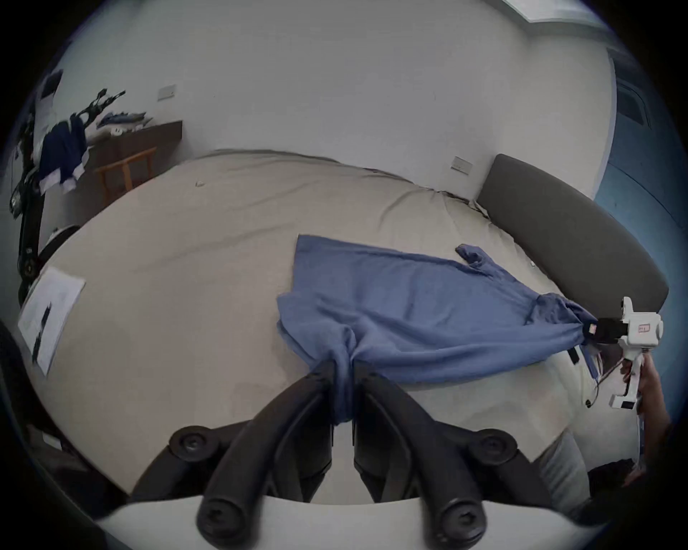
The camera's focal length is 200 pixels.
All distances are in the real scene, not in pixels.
Q1. how far apart the spot at pixel 245,371 and the spot at pixel 364,190
Answer in a sentence.
A1. The distance from the spot at pixel 245,371 to the spot at pixel 364,190 is 773 millimetres.

Q2. distance camera the spot at pixel 498,167
Answer in a sentence.
A2. The z-distance from the camera to the spot at pixel 498,167 is 1074 millimetres.

Q3. Answer this for the image: the spot at pixel 320,302 closer to the camera than the spot at pixel 455,297? Write 1 for yes and 0 for no.
A3. 1

Q4. For the spot at pixel 199,271 and the spot at pixel 276,388, whose distance to the camera is larger? Answer in a sentence.
A4. From the camera's viewpoint, the farther of the spot at pixel 199,271 and the spot at pixel 276,388 is the spot at pixel 199,271.

Q5. closer to camera: the spot at pixel 364,190 or the spot at pixel 245,371? Answer in a sentence.
A5. For the spot at pixel 364,190 versus the spot at pixel 245,371, closer to the camera is the spot at pixel 245,371.

Q6. Estimate the real-world distance between the spot at pixel 498,167 and the spot at pixel 276,388. Answer in a sentence.
A6. Between the spot at pixel 498,167 and the spot at pixel 276,388, the distance is 1752 millimetres.

